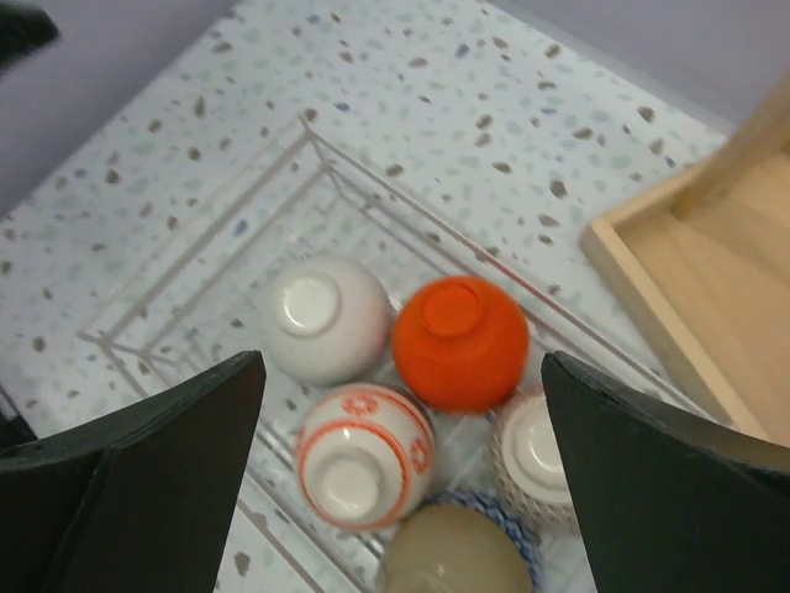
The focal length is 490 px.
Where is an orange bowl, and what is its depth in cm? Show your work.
Pixel: (459, 332)
Edge pixels: (393, 344), (528, 344)
Apparent size = 528 − 393 = 135 px
True size ≈ 10.4 cm
Depth = focal length × true size ÷ apparent size = 490 × 10.4 ÷ 135 = 37.7 cm
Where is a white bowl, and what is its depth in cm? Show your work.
Pixel: (365, 445)
Edge pixels: (365, 384), (365, 529)
Apparent size = 529 − 384 = 145 px
True size ≈ 10.2 cm
Depth = focal length × true size ÷ apparent size = 490 × 10.2 ÷ 145 = 34.5 cm
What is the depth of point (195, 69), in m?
0.614
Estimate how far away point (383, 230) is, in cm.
51.2
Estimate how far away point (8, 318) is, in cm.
54.7
